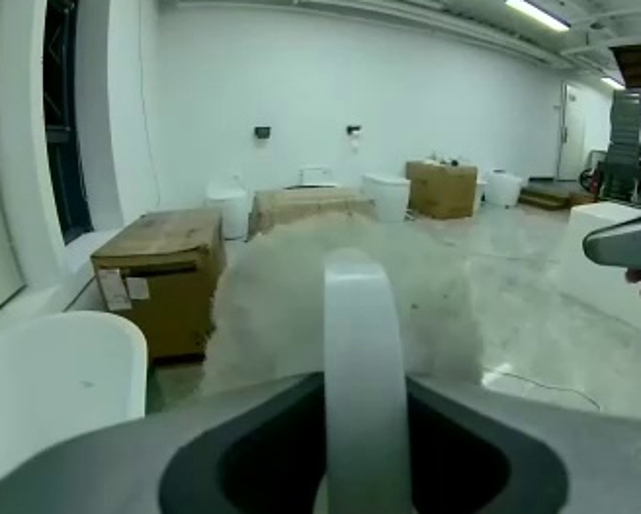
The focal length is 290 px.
What's the depth to pixel <294, 67> (feet)? Return JSON.
Answer:
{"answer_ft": 9.1}
how about pixel <417, 174>, is it farther than 6 ft from the camera
Return JSON.
Answer:
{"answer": true}
Nearer to camera: pixel <309, 137>, or pixel <165, 88>? Return JSON.
Answer:
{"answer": "pixel <165, 88>"}
Taking 20 ft as the threshold, is pixel <227, 159> beyond it from the camera? Return JSON.
Answer:
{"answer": false}
Which of these two is further from the camera: pixel <311, 12>, pixel <258, 206>? Return JSON.
Answer:
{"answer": "pixel <311, 12>"}
Let me check the distance from pixel <311, 12> to pixel <309, 137>. In feet, please. Return JSON.
Answer:
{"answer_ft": 4.6}
